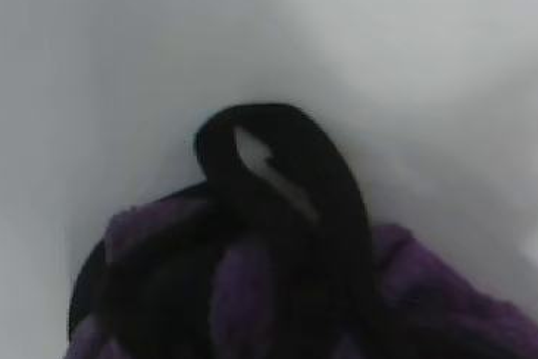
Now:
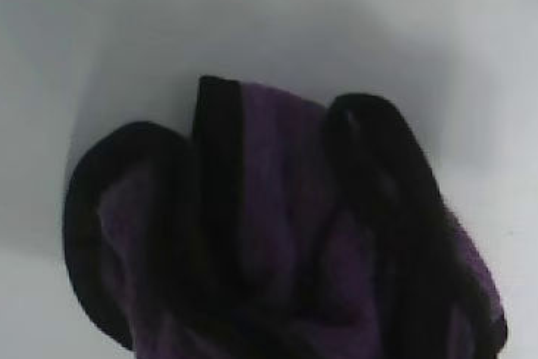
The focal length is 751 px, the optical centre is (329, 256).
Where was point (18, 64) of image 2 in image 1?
out of view
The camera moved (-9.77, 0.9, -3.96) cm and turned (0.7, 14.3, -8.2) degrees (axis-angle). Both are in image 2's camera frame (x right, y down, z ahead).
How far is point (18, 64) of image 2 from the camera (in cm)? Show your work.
In image 1: out of view, so can't triangulate
Estimated depth ≈ 17.5 cm
